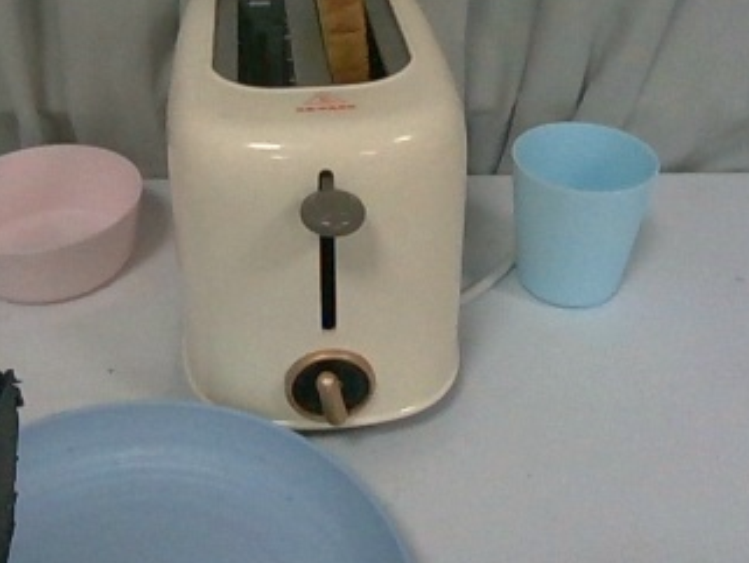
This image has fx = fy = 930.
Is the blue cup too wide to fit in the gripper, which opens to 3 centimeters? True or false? True
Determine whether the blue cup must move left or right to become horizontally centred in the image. Left
